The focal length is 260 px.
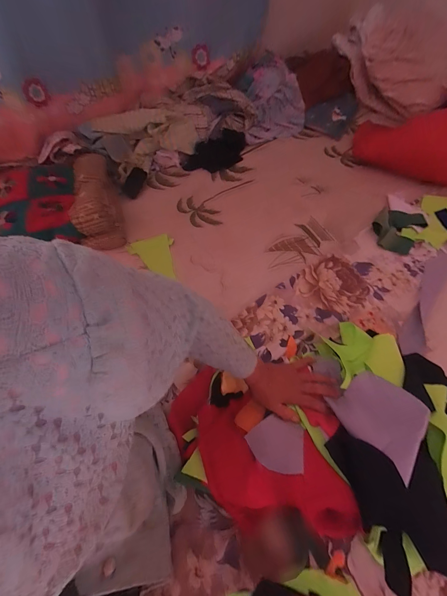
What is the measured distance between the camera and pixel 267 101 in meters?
0.849

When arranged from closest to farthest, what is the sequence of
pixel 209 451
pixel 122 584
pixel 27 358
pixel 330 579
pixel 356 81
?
pixel 27 358, pixel 330 579, pixel 122 584, pixel 209 451, pixel 356 81

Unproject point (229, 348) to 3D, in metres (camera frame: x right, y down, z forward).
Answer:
(0.010, 0.083, 0.417)

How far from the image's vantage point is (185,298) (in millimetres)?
342

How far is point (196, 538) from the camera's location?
426 millimetres

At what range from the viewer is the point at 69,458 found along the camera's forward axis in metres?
0.194

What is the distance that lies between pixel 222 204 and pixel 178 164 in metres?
0.216

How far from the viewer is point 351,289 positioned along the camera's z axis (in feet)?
2.109

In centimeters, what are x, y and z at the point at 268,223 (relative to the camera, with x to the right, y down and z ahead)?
(13.2, -21.5, 74.5)

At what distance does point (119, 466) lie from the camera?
0.844 feet

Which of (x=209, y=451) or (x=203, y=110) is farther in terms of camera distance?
(x=203, y=110)

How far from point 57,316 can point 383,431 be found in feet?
1.467

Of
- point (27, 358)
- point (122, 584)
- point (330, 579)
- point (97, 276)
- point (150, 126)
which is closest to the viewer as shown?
point (27, 358)

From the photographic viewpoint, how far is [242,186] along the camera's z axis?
81.6 centimetres

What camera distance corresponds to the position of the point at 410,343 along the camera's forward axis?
22.12 inches

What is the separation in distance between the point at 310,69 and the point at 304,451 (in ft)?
3.779

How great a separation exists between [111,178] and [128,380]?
84.2 centimetres

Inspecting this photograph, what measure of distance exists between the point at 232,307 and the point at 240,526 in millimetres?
408

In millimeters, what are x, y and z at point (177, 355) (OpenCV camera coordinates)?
(-52, 65, 293)

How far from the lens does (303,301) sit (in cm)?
63.8

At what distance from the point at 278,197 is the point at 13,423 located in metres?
0.794

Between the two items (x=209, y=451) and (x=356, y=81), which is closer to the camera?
(x=209, y=451)

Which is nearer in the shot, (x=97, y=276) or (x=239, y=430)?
(x=97, y=276)
